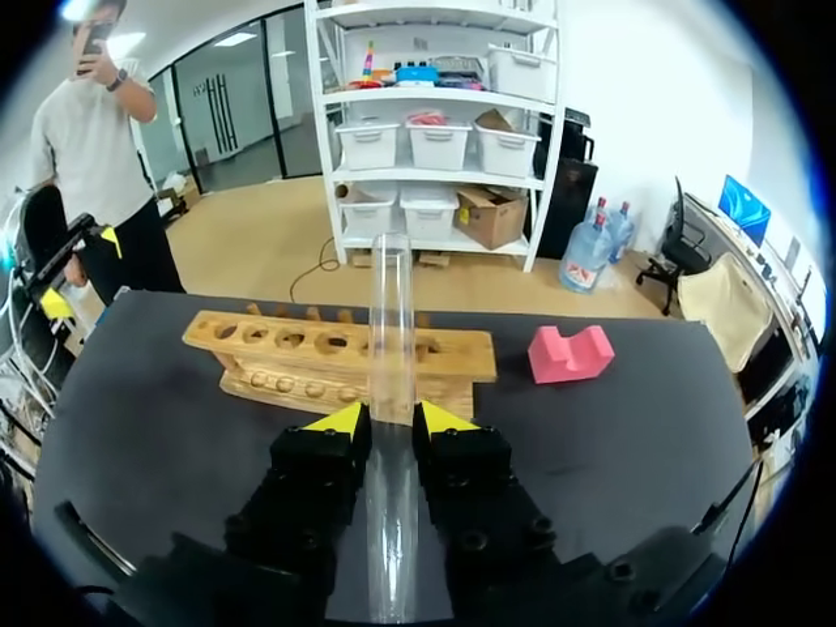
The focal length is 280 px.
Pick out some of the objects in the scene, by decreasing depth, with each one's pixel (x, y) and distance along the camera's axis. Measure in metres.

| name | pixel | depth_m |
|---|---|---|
| cardboard box | [191, 195] | 2.734 |
| white metal shelf | [457, 242] | 1.492 |
| large blue water bottle | [621, 226] | 1.403 |
| white plastic storage bin | [369, 209] | 1.402 |
| white plastic storage bin | [430, 209] | 1.359 |
| cardboard box | [494, 217] | 1.296 |
| large blue water bottle | [588, 252] | 1.241 |
| white metal shelf | [404, 170] | 1.213 |
| white plastic storage bin | [366, 146] | 1.141 |
| white plastic storage bin | [434, 146] | 1.110 |
| white plastic storage bin | [502, 153] | 1.079 |
| white metal shelf | [491, 98] | 0.907 |
| pink foam block | [554, 358] | 0.214 |

